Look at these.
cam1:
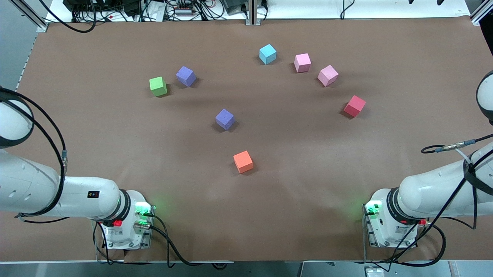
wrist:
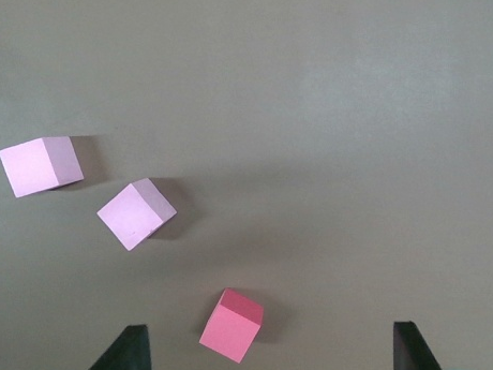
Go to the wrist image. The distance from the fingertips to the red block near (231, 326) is 0.396 m.
